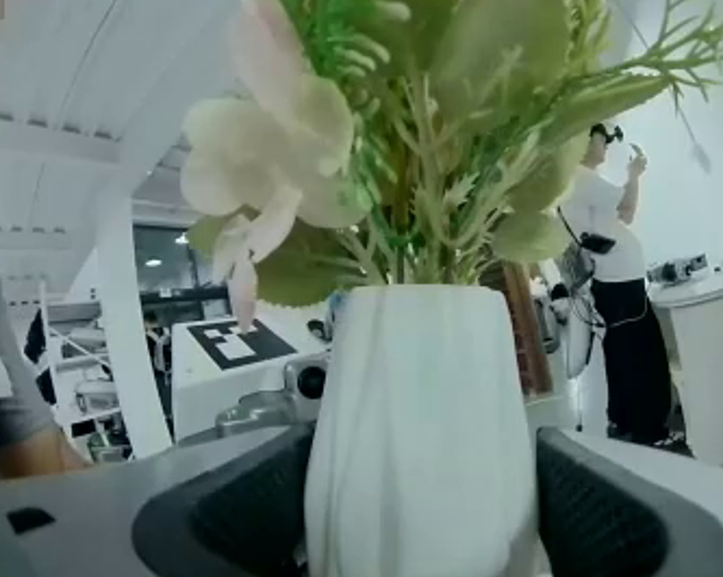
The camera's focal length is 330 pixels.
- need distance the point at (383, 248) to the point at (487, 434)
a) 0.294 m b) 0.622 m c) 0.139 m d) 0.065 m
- d
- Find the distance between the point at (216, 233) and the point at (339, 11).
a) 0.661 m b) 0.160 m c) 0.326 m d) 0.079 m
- d
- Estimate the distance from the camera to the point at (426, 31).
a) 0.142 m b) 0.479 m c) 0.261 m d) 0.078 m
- d
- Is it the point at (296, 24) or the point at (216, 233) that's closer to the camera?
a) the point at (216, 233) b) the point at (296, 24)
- b
